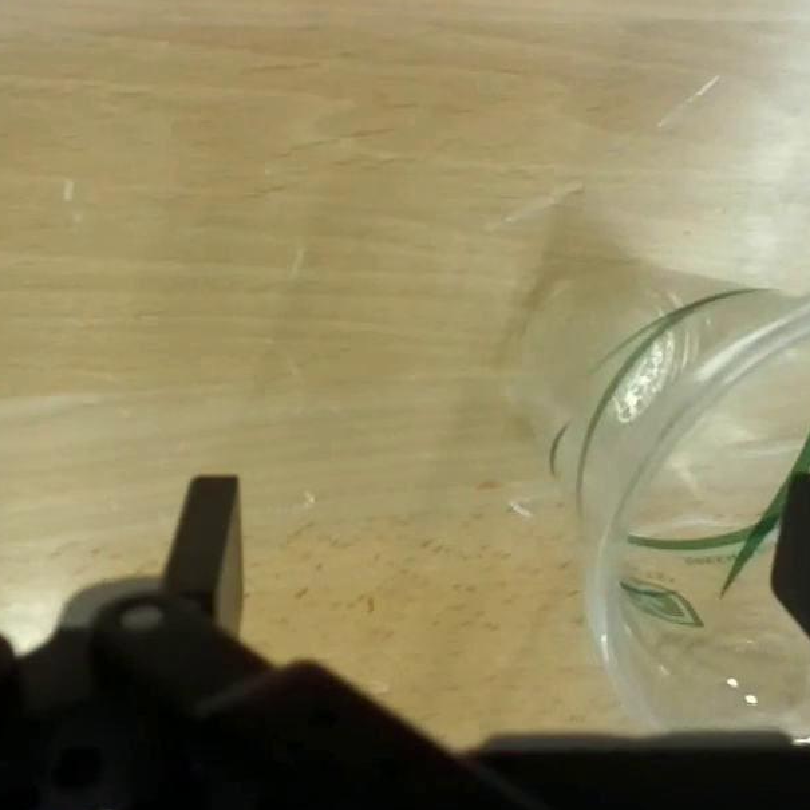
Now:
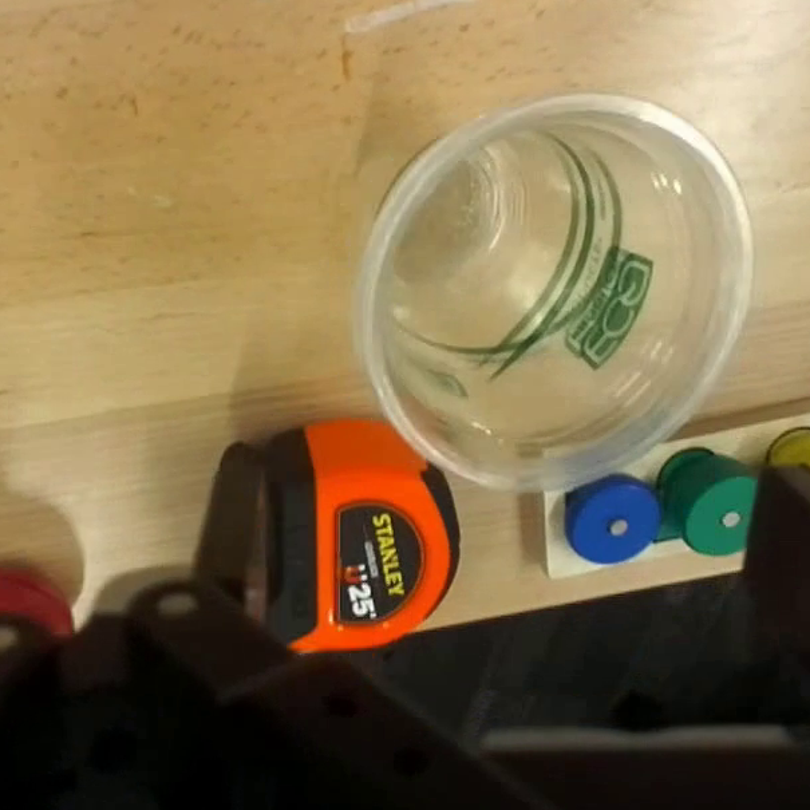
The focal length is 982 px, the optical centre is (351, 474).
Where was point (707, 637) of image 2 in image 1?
out of view
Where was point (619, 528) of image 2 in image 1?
out of view
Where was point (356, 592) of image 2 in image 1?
out of view
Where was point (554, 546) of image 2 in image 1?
out of view
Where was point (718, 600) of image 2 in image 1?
out of view
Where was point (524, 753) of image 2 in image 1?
on the gripper
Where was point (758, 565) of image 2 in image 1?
on the gripper
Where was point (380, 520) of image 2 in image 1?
out of view
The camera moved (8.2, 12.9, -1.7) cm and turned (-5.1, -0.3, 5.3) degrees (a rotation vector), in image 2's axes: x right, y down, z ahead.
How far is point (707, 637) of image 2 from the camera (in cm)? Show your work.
In image 1: out of view, so can't triangulate
Estimated depth ≈ 148.1 cm
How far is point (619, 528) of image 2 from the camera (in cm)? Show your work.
In image 1: out of view, so can't triangulate
Estimated depth ≈ 38.9 cm
